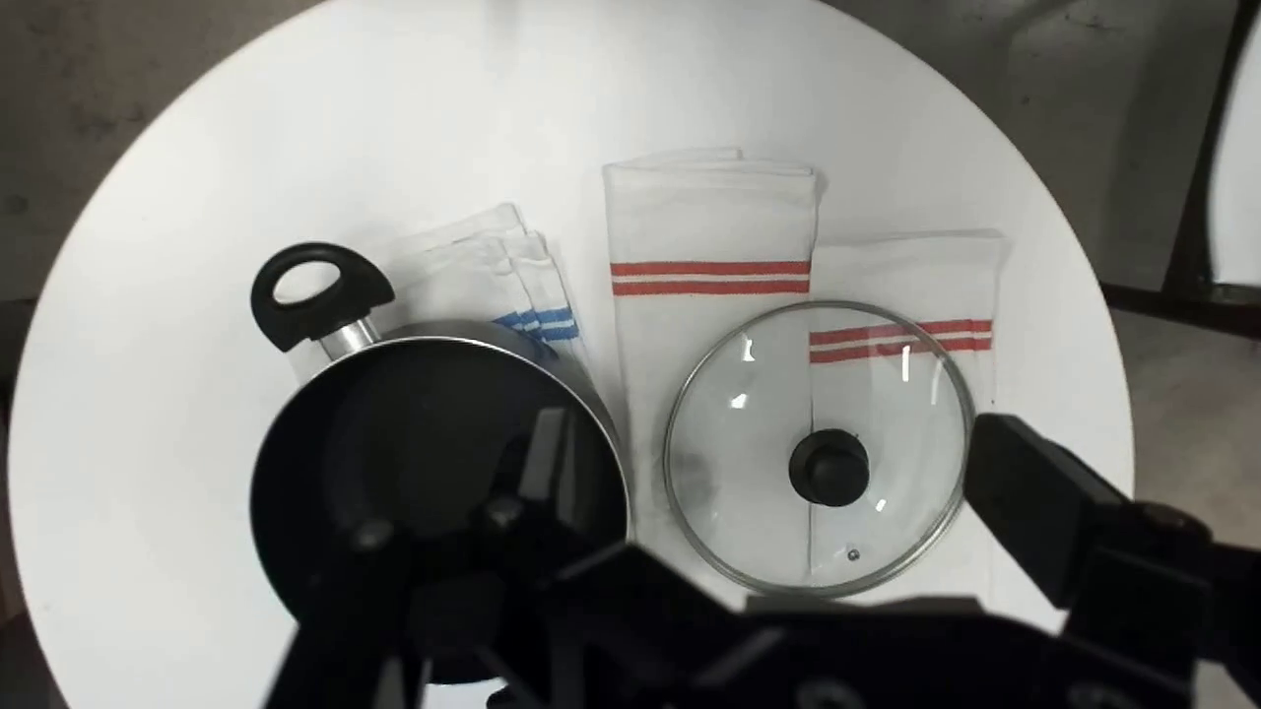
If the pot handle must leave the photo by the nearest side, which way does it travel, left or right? left
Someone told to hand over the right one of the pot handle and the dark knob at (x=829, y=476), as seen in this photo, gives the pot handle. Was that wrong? yes
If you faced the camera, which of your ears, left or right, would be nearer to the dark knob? left
